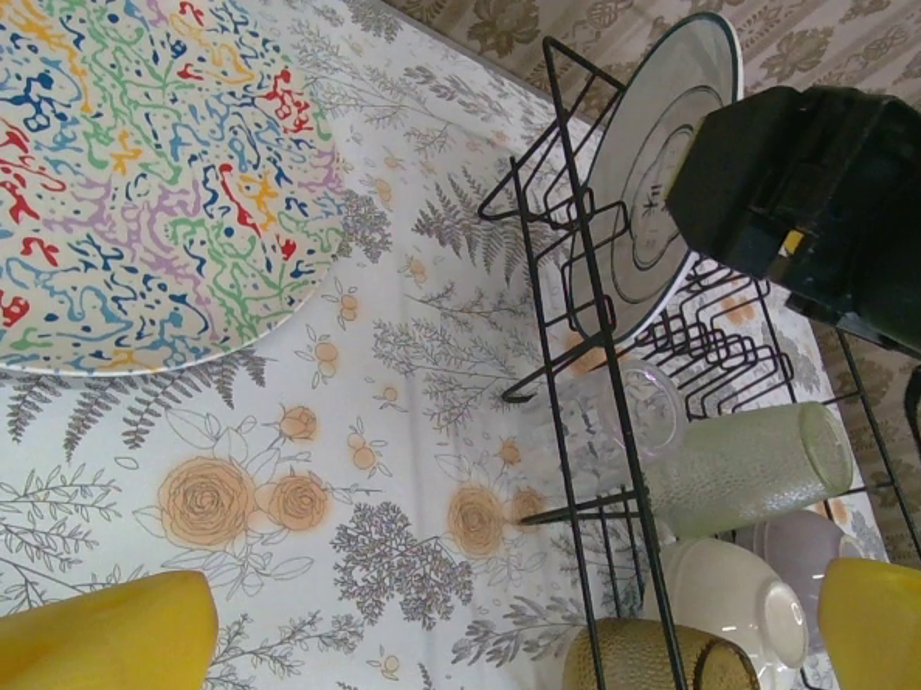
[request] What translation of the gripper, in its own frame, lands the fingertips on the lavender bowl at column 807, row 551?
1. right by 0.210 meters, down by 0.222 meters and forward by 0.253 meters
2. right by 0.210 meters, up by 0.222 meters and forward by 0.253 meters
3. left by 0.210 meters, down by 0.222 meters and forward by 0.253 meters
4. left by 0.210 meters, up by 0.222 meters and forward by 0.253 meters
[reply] 1
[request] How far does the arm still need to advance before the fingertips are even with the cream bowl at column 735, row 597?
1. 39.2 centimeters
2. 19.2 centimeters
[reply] 2
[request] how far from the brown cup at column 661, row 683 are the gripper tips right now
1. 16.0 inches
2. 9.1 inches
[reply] 2
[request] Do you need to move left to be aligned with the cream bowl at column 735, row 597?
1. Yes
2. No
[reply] 2
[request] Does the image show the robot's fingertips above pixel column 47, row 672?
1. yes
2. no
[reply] 1
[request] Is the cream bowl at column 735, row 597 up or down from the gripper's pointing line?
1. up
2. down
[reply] 2
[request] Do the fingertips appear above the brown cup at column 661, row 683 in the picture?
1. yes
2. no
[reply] 1
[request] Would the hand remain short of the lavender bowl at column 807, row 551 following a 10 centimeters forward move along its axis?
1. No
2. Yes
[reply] 2
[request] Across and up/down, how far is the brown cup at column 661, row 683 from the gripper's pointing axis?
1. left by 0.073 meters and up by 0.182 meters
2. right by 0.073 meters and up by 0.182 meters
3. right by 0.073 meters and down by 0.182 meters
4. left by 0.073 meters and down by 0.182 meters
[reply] 3
